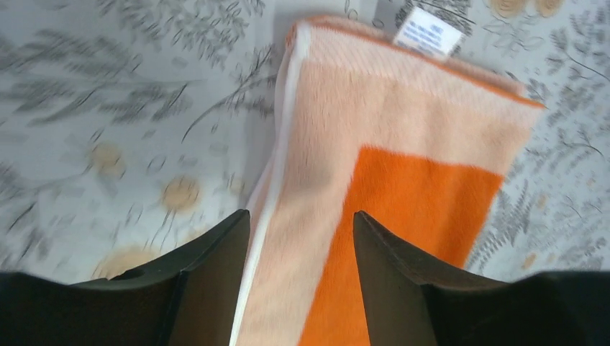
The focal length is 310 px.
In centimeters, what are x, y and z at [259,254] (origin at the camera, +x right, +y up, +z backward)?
(-2.6, -4.4, -17.2)

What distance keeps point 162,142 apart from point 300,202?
76 mm

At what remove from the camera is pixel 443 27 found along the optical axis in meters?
0.172

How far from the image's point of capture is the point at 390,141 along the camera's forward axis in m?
0.178

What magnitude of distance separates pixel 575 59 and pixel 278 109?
25.8cm

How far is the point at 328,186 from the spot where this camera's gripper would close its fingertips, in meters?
0.031

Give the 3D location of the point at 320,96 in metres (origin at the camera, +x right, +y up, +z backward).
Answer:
(0.007, 0.039, -0.154)

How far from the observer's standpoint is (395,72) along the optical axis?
16.3 centimetres

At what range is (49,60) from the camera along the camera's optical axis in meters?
0.121

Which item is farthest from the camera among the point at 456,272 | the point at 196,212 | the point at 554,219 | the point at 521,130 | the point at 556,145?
the point at 554,219

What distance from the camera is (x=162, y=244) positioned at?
0.548ft

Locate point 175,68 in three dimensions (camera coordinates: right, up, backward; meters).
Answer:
(-0.059, 0.048, -0.139)

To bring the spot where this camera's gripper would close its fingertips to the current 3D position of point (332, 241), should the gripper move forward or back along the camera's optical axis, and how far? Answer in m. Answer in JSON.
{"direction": "forward", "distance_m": 0.037}

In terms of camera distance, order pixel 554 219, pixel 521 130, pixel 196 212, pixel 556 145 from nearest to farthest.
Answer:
pixel 196 212 → pixel 521 130 → pixel 556 145 → pixel 554 219

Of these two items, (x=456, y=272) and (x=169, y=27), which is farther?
(x=169, y=27)

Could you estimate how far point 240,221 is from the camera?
12.9 centimetres

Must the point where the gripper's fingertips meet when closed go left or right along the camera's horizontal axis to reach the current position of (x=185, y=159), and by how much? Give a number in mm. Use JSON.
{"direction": "left", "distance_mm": 58}

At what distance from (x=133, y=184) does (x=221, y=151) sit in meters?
0.045

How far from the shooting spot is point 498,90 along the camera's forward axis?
0.191 meters

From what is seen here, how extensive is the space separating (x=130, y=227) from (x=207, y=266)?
0.094 meters

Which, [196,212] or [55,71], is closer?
[55,71]

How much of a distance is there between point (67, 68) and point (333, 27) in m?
0.116

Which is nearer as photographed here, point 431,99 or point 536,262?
point 431,99

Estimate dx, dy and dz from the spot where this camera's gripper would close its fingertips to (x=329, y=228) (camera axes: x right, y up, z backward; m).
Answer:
(0.016, -0.011, -0.033)

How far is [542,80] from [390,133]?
163 mm

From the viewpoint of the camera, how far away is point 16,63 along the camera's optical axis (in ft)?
0.385

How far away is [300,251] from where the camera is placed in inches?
7.08
